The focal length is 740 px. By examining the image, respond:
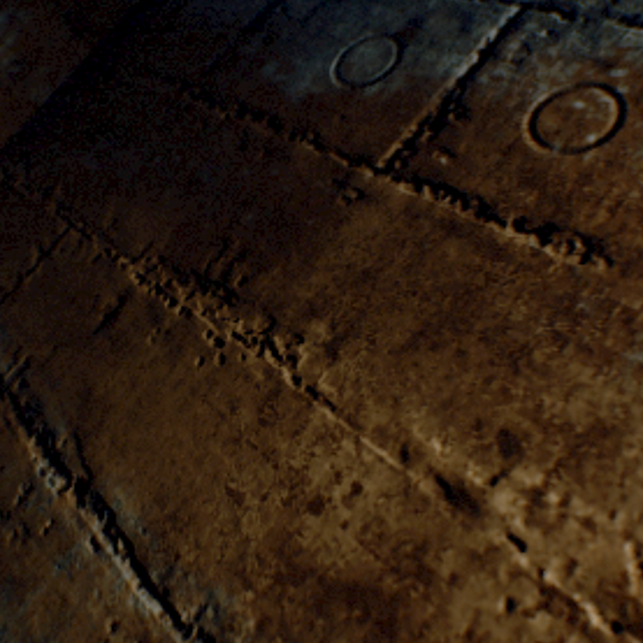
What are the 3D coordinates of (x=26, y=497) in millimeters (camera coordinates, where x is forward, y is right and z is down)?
(1045, -436, 259)

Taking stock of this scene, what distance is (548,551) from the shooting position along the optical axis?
0.77 m

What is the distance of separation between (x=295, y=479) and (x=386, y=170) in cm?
47

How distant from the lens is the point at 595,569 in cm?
74

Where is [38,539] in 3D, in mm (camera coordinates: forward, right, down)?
(999, -400, 306)

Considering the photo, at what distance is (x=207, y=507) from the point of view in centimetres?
93

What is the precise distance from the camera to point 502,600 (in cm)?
76

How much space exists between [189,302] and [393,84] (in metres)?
0.47

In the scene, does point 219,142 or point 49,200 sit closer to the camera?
point 219,142

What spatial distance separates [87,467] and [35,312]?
35 centimetres

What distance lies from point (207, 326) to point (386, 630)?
0.49m

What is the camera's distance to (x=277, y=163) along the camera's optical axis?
3.93 feet

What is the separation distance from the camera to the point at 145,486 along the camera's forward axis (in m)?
0.98

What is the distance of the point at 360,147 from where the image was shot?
1.14 metres

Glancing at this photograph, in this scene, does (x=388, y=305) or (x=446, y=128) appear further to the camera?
(x=446, y=128)

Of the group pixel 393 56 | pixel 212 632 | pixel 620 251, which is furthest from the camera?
pixel 393 56

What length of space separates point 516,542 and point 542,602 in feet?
0.20

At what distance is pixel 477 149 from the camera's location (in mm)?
1057

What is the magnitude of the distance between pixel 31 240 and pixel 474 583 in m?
1.01

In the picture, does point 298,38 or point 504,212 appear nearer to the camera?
point 504,212

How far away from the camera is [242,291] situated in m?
1.09

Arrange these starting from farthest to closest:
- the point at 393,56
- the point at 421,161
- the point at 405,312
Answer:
the point at 393,56 > the point at 421,161 > the point at 405,312

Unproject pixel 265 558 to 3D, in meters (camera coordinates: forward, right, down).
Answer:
(0.87, -0.07, 0.28)
